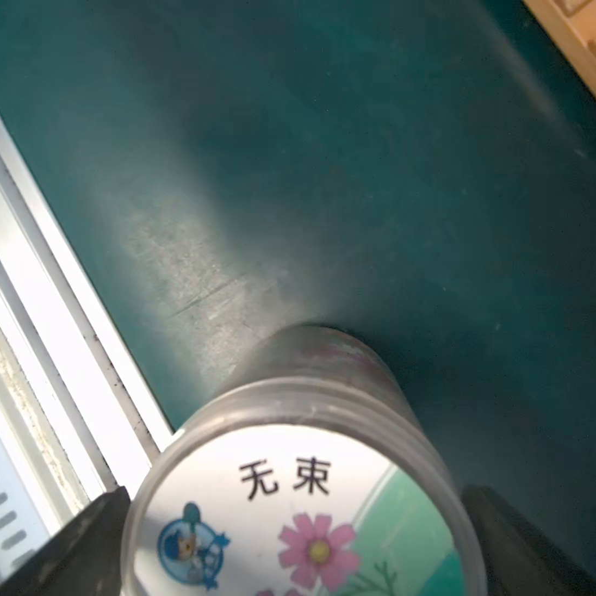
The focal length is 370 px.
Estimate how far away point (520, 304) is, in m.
0.15
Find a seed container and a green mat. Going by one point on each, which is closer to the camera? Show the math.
Seed container: pixel (327, 395), depth ≈ 8.8 cm
Green mat: pixel (194, 270), depth ≈ 18.0 cm
Comparison: 8.8 < 18.0
Closer: seed container
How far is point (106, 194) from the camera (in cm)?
18.7
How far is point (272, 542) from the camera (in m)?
0.08
